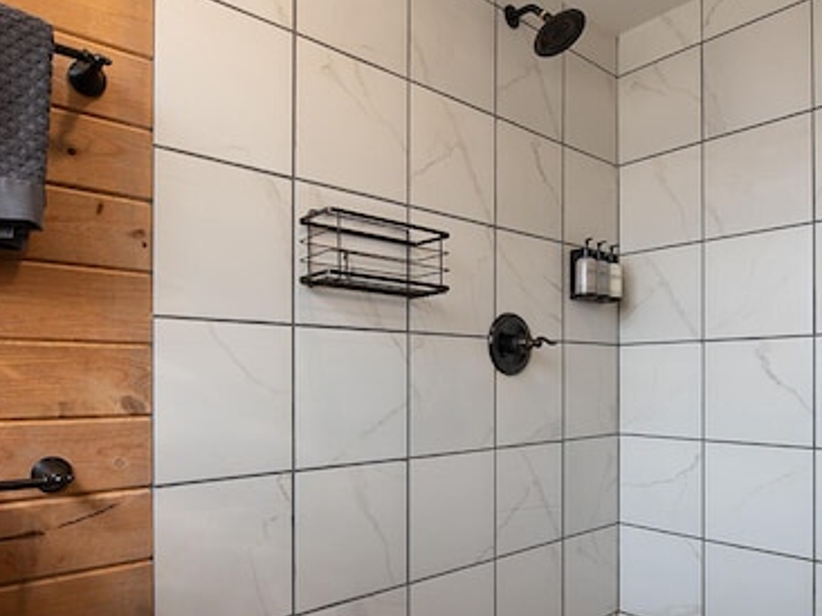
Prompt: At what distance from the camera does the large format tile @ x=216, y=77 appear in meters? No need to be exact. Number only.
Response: 1.3

